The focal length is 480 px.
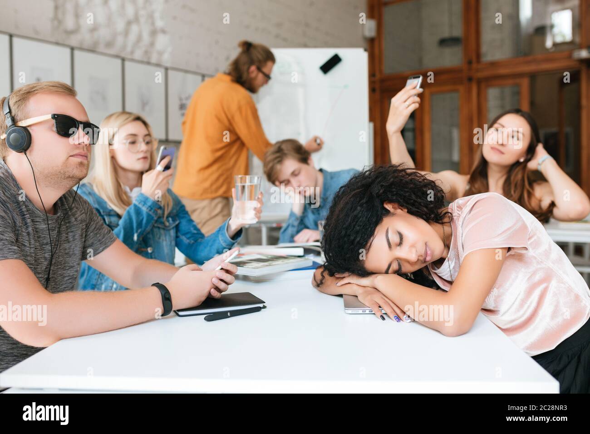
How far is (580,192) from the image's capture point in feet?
7.98

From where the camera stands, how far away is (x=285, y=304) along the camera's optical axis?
1153mm

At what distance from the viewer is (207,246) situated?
1.86 meters

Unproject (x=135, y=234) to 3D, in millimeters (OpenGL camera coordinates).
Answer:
(-561, -60, -1685)

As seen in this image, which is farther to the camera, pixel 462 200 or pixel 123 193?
pixel 123 193

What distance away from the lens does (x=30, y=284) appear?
89 centimetres

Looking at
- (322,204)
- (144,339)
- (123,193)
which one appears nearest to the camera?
(144,339)

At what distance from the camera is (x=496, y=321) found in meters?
1.13

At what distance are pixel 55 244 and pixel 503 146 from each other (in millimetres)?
2127

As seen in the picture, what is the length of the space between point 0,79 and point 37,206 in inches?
81.3

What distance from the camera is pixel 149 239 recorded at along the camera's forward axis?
187 centimetres

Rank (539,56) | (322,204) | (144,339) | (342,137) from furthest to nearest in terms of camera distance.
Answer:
(539,56) > (342,137) > (322,204) > (144,339)

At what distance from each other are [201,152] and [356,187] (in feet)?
6.55

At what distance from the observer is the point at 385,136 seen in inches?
258

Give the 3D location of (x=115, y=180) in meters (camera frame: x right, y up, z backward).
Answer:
(-0.69, 0.14, -1.85)

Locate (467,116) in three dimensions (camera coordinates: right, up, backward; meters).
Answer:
(2.13, 1.24, -5.91)

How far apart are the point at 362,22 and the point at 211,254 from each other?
17.7ft

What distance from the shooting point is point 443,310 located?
916 mm

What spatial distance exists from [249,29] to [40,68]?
2.43 metres

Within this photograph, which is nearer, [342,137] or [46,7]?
[46,7]

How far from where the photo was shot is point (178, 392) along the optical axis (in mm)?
716

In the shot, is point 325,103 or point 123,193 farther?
point 325,103

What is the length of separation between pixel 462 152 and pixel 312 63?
2.92 meters
